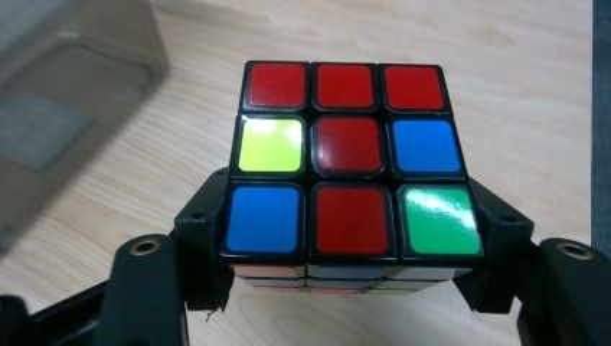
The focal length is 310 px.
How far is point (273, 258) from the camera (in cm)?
6.9
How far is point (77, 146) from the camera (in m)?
0.22
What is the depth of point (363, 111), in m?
0.09
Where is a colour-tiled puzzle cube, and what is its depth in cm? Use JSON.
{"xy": [350, 212], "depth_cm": 7.3}
